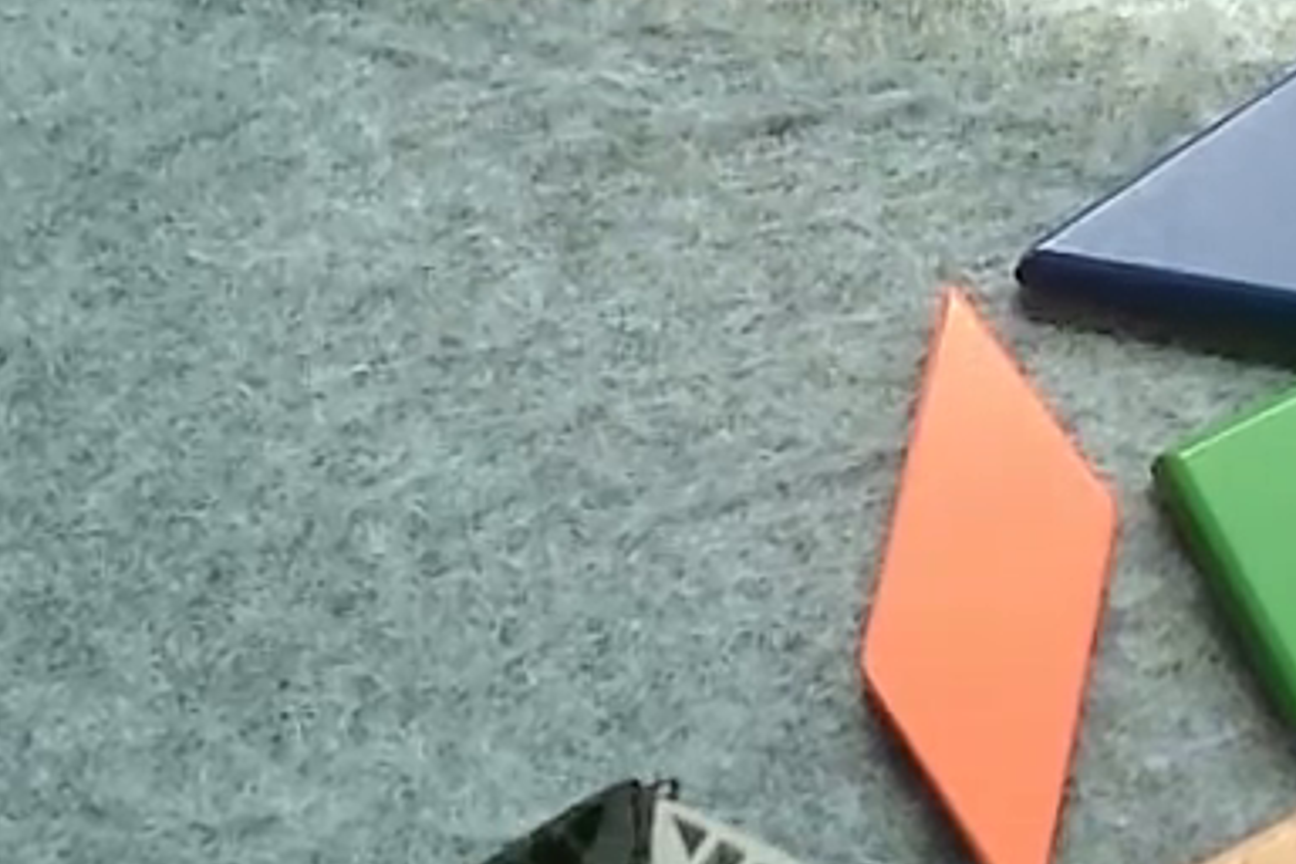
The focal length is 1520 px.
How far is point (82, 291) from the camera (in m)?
0.202
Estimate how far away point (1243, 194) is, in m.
0.183
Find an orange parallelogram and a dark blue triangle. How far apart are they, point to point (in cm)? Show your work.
Orange parallelogram: pixel (990, 595), depth ≈ 17.5 cm
Dark blue triangle: pixel (1284, 224), depth ≈ 18.2 cm
Offset across the image ≈ 5.7 cm
Depth offset = 18.2 - 17.5 = 0.7 cm
Total distance = √(offset across the image² + depth offset²) = √(5.7² + 0.7²) = 5.7 cm
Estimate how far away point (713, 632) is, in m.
0.186
